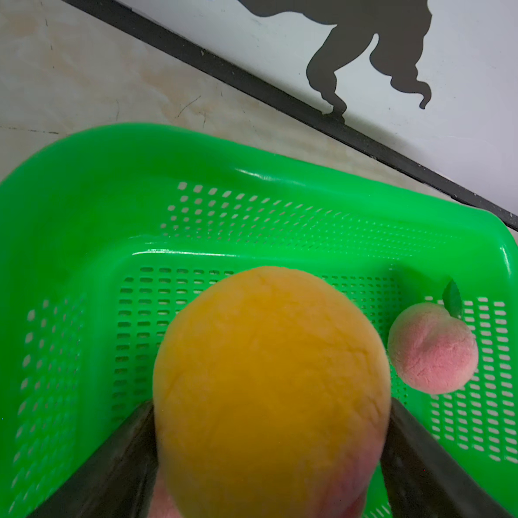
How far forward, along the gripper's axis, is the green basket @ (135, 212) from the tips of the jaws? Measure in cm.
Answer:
7.8 cm in the pointing direction.
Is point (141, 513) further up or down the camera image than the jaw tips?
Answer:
Point (141, 513) is further down in the camera image.
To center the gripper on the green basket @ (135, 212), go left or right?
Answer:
Left.
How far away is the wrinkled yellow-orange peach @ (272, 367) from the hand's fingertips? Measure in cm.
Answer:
Close to 3.1 cm.
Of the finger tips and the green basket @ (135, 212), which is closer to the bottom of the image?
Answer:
The finger tips are nearer the bottom of the image than the green basket @ (135, 212).
